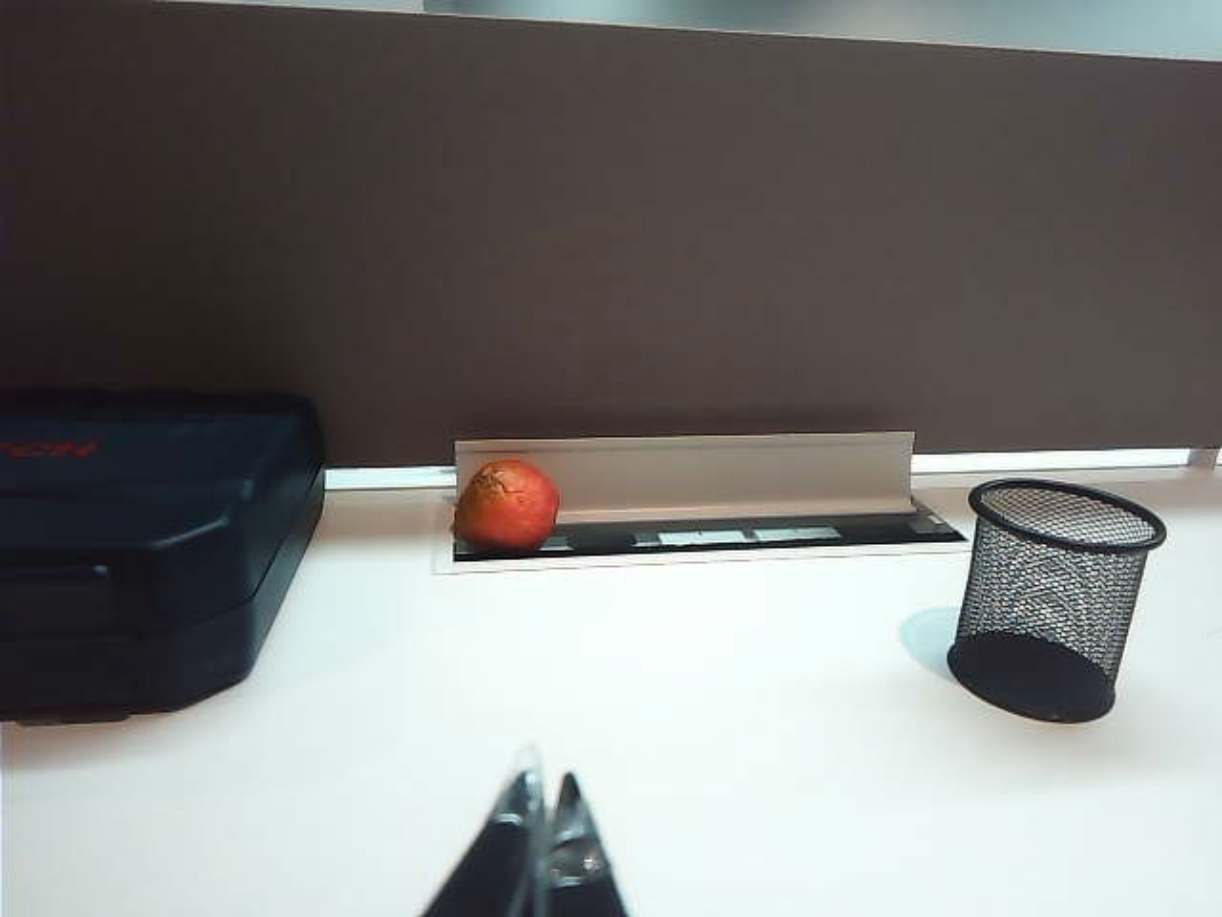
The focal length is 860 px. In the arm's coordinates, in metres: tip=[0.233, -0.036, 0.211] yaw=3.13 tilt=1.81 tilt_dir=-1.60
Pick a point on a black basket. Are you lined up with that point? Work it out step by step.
Black basket: at (1058, 553)
Going straight down, the gripper lands: below the picture
Error right in the picture ~ 0.212 m
Error up in the picture ~ 0.301 m
Picture right, in the arm's axes = (cos(yaw), sin(yaw)) = (cos(3.13), sin(3.13)) = (-1.000, 0.012)
Picture up, in the arm's axes = (-sin(yaw), cos(yaw)) = (-0.012, -1.000)
Move = error right * picture right + error up * picture up = 0.212 * (-1.000, 0.012) + 0.301 * (-0.012, -1.000) = (-0.216, -0.298) m
Target = tip + move = (0.233, -0.036) + (-0.216, -0.298) = (0.017, -0.334) m
Distance to move = sqrt((-0.216)**2 + (-0.298)**2) = 0.368 m
Lined up (within 0.02 m)? 0.368 >= 0.02, so no
